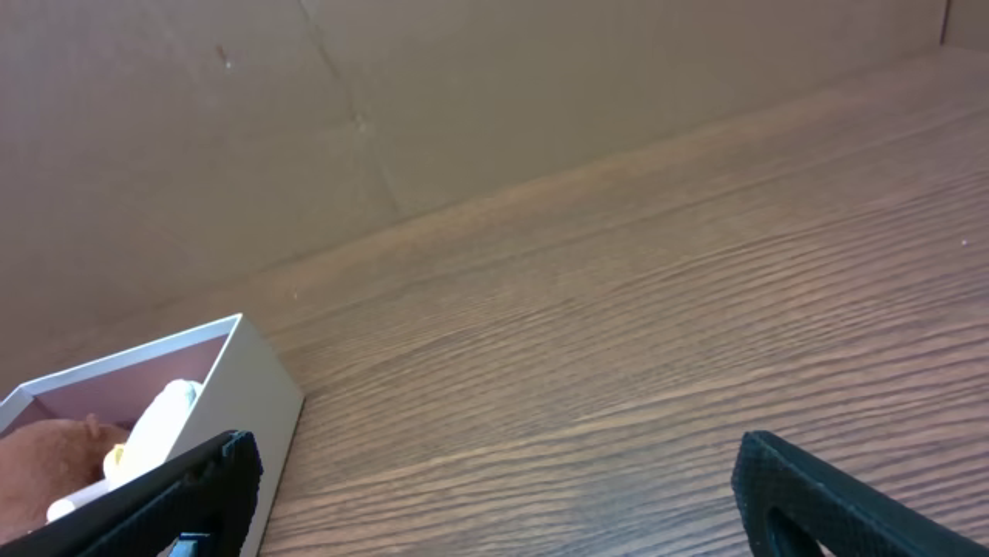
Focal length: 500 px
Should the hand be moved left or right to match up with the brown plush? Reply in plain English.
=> Should be left.
